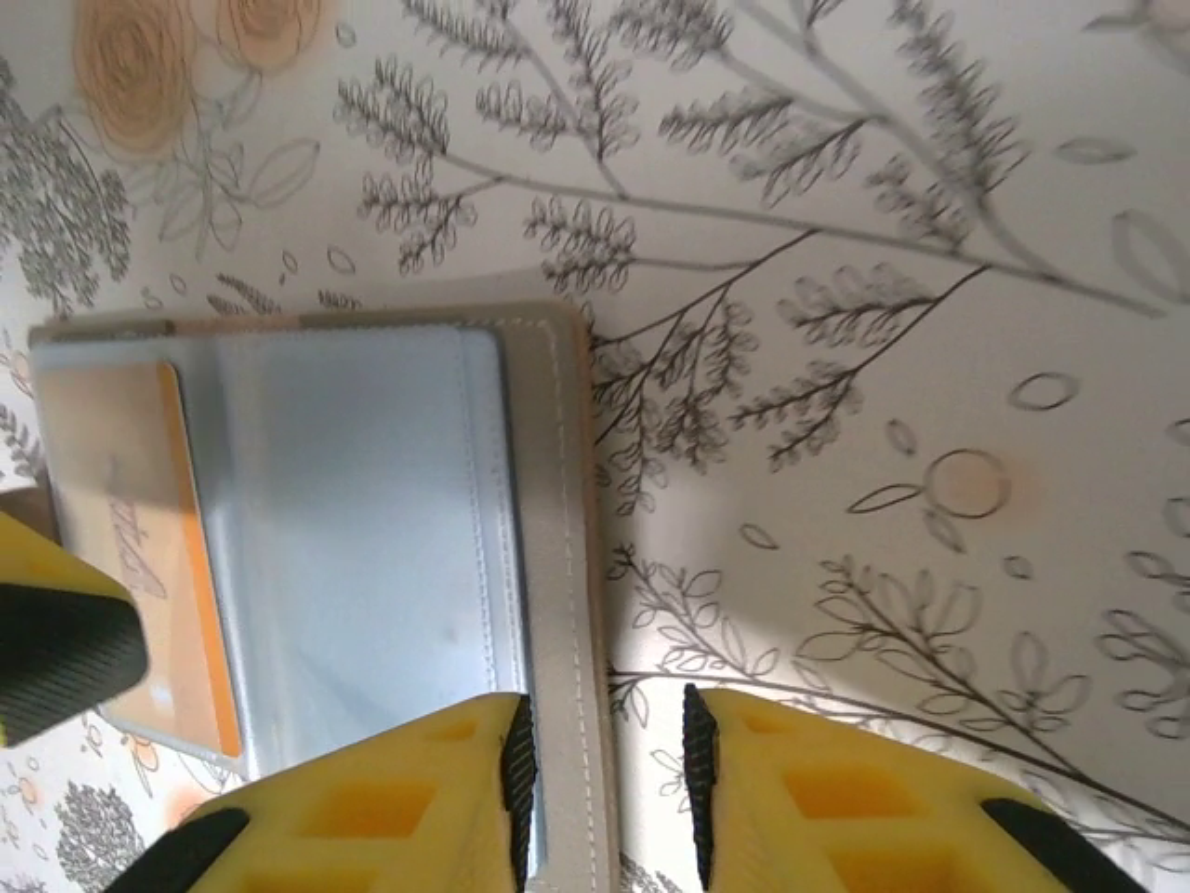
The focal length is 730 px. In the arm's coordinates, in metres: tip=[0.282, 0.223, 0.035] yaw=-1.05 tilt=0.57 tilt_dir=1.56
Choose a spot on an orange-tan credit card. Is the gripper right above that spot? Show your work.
Orange-tan credit card: pixel (114, 419)
Going straight down, the gripper lands at: (676, 654)
Offset right in the picture ≈ -0.126 m
Offset up in the picture ≈ 0.032 m
Picture right, in the arm's axes = (cos(yaw), sin(yaw)) = (cos(-1.05), sin(-1.05)) = (0.498, -0.867)
Picture up, in the arm's axes = (-sin(yaw), cos(yaw)) = (0.867, 0.498)
Move = offset right * picture right + offset up * picture up = -0.126 * (0.498, -0.867) + 0.032 * (0.867, 0.498) = (-0.035, 0.125) m
Goal = tip + move = (0.282, 0.223) + (-0.035, 0.125) = (0.247, 0.348) m
Length of the move = sqrt((-0.035)^2 + 0.125^2) = 0.130 m
Lined up (within 0.02 m)? 0.130 >= 0.02, so no
